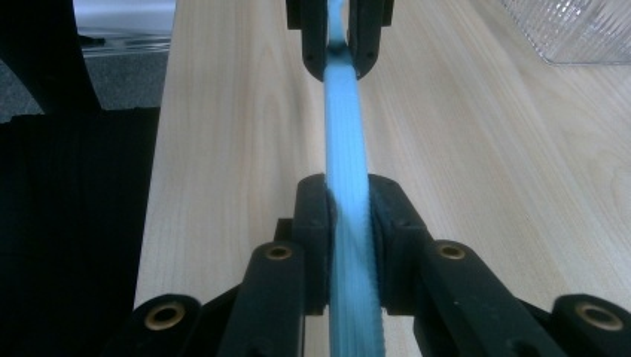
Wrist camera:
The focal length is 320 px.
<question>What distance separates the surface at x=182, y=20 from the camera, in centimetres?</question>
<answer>Somewhere near 23.5 cm.</answer>
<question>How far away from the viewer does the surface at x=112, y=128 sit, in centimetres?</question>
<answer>It's roughly 26.8 cm from the lens.</answer>
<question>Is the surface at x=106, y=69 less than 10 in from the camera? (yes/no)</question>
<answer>No</answer>
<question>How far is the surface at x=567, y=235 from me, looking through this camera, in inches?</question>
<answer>It's 6.3 in away.</answer>
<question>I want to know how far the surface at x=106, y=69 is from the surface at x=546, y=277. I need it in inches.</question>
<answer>Close to 39.6 in.</answer>
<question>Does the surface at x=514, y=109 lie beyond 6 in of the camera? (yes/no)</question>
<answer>Yes</answer>
